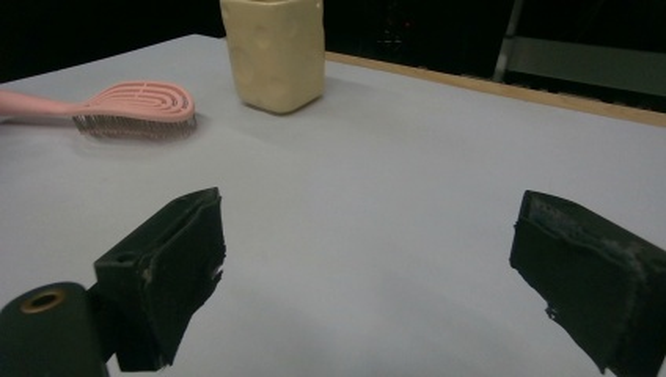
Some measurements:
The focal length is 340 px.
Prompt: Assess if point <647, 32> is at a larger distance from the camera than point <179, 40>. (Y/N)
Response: Y.

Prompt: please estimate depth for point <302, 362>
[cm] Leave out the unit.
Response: 16.2

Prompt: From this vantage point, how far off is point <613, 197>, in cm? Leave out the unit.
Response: 25.1

